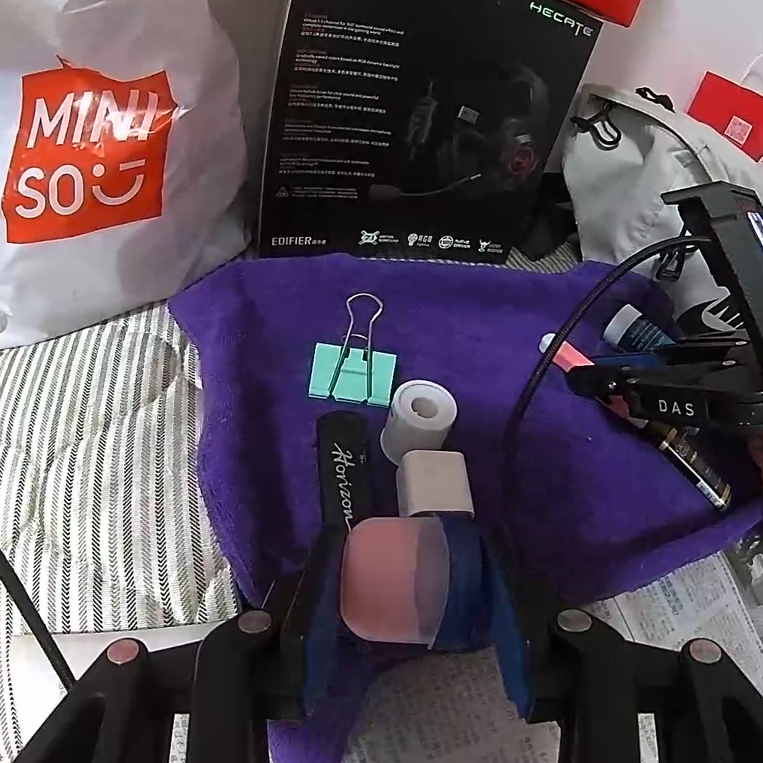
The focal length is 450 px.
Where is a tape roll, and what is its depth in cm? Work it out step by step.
Pixel: (421, 418)
Edge pixels: (389, 415), (447, 434)
Size in the image = √((447 − 389)² + (434 − 415)²) = 61 px
Real size ≈ 2.6 cm
Distance = focal length × real size ÷ size in the image = 450 × 2.6 ÷ 61 = 19.2 cm
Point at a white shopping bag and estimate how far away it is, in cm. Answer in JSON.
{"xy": [78, 145], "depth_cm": 12.5}
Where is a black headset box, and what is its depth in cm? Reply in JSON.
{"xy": [429, 76], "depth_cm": 21.9}
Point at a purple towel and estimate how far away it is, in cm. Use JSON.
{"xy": [603, 516], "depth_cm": 21.7}
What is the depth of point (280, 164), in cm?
24.1
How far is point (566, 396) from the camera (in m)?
0.27
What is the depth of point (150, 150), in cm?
14.5
